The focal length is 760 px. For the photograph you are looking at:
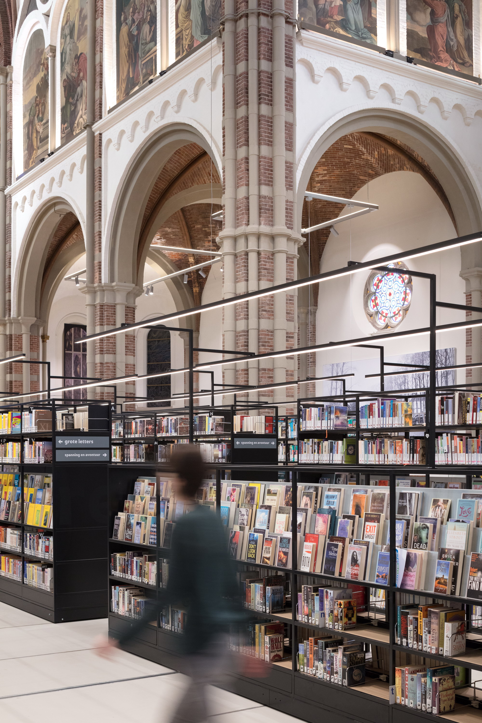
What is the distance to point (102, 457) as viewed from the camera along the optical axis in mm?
7316

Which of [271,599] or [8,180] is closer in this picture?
[271,599]

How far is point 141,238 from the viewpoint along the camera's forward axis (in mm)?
16578

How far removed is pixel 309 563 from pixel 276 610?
478 mm

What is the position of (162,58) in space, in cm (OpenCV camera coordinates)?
(-138, -529, 1331)

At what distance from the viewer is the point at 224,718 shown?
402cm

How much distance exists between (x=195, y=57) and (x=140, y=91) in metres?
1.82

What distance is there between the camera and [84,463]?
7219 millimetres

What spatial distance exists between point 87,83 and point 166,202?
2921 millimetres

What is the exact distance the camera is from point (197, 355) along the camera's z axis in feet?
63.2

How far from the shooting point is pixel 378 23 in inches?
494

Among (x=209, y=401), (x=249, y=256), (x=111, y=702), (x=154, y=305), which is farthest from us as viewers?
(x=154, y=305)

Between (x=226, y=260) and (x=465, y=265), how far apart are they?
5.33 metres

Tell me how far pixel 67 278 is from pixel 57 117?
167 inches

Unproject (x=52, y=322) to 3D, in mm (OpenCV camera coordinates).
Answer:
(-6299, -1310, 25453)

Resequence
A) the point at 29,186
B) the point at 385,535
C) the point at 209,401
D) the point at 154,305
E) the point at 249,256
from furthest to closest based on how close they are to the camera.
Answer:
the point at 154,305 → the point at 209,401 → the point at 29,186 → the point at 249,256 → the point at 385,535

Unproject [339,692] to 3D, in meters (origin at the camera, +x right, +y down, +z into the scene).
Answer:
(0.51, 1.72, 3.94)

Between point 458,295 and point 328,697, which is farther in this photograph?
point 458,295

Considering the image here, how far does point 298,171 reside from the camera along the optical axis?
1121 centimetres

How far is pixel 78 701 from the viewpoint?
466 cm

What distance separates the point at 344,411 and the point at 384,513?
625 cm

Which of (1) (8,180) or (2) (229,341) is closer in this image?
(2) (229,341)

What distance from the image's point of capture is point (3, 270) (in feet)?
64.1
